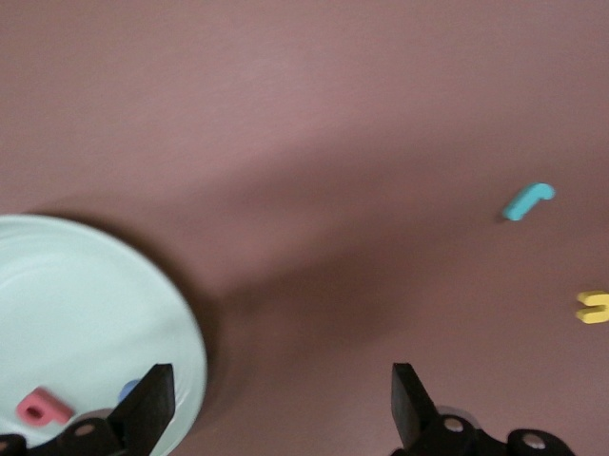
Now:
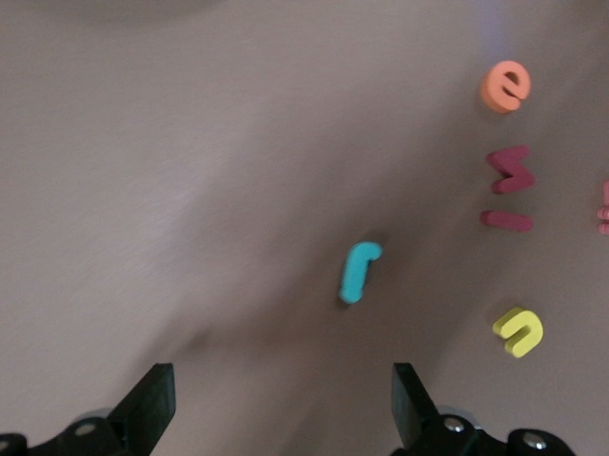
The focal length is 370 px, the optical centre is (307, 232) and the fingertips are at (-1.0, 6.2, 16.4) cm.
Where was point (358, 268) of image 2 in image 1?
[529, 199]
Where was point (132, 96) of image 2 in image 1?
out of view
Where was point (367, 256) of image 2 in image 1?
[541, 195]
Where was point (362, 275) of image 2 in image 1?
[529, 205]
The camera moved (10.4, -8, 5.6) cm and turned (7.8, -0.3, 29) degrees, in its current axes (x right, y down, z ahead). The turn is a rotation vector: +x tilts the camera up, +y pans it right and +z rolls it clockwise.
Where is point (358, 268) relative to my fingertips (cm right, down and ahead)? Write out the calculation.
Same point in image 1: (529, 199)
Lens distortion: small
With the camera's turn undone = (529, 199) rotated by (-7.8, 0.3, -29) degrees = (496, 145)
Disparity in x = 496 - 358 = 138 px
Pixels from centre = 496 - 307 = 189 px
Depth = (focal length × move right - pixels from centre × move ahead) / disparity = (370 × 10.4 - 189 × 5.6) / 138 = (3848 - 1058.4) / 138 = 2789.6 / 138 = 20.2 cm
Right of the camera = (x - centre x) × depth / focal length = (358 - 307) × 20.2 / 370 = 2.8 cm
Down from the camera = (y - centre y) × depth / focal length = (268 - 232) × 20.2 / 370 = 2.0 cm
From the fingertips = (right, down, depth) - fingertips = (2.8, 2.0, 20.2) - (-1.0, 6.2, 16.4) = (3.8, -4.2, 3.8) cm
Would the fingertips close on that exact spot? no
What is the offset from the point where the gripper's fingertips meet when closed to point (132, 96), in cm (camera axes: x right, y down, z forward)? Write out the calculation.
Same point in image 1: out of view, so can't triangulate
Depth ≈ 18.2 cm
Right of the camera = (x - centre x) × depth / focal length = (132 - 307) × 18.2 / 370 = -8.6 cm
Down from the camera = (y - centre y) × depth / focal length = (96 - 232) × 18.2 / 370 = -6.7 cm
From the fingertips = (right, down, depth) - fingertips = (-8.6, -6.7, 18.2) - (-1.0, 6.2, 16.4) = (-7.6, -12.9, 1.8) cm
Would the fingertips close on that exact spot? no
